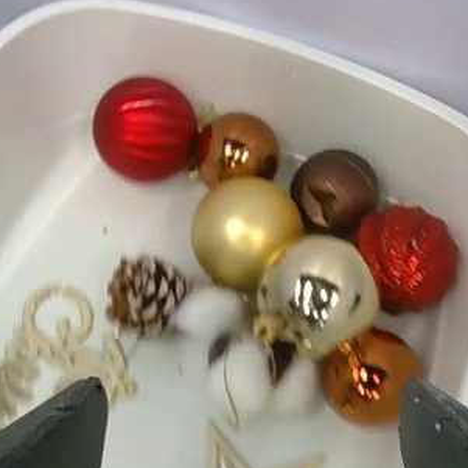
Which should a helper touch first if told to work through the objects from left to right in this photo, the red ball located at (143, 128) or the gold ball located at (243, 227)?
the red ball
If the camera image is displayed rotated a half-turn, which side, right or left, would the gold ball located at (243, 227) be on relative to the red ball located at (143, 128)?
left
